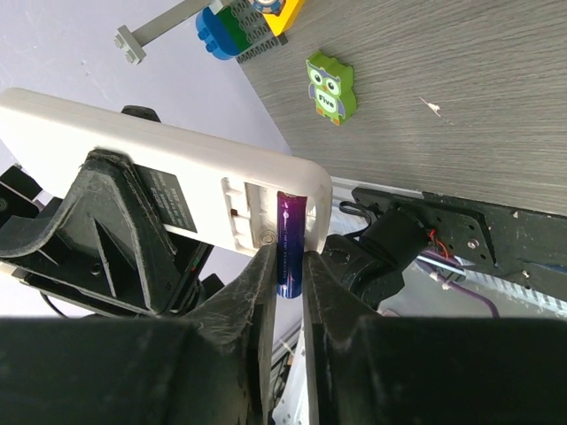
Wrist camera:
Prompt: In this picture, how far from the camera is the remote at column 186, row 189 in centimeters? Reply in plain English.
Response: Maybe 13.8 cm.

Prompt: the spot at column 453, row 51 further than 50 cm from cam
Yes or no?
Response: No

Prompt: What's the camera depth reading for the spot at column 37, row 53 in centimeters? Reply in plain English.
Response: Maybe 50.5 cm.

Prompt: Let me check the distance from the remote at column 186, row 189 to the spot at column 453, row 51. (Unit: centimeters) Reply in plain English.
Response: It's about 22.5 cm.

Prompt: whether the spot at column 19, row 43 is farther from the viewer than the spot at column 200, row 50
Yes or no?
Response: No

